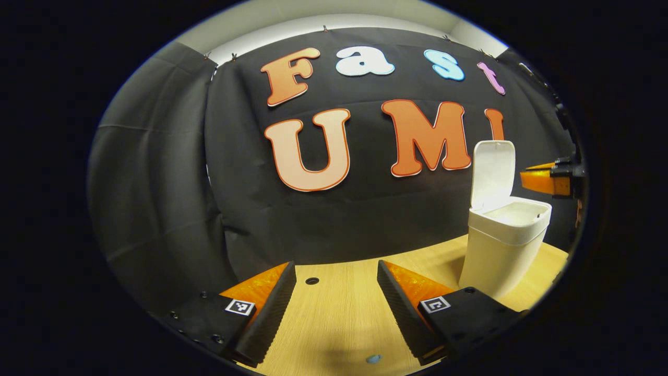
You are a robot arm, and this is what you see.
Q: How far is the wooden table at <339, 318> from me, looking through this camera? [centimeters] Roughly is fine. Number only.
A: 31
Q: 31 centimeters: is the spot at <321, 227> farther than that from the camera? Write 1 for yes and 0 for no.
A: 1
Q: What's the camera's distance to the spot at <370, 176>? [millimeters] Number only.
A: 546
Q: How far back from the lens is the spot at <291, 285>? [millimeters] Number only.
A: 122
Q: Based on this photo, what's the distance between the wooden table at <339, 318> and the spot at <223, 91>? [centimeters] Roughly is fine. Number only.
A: 104
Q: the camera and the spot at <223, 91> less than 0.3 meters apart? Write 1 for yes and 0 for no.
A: 0
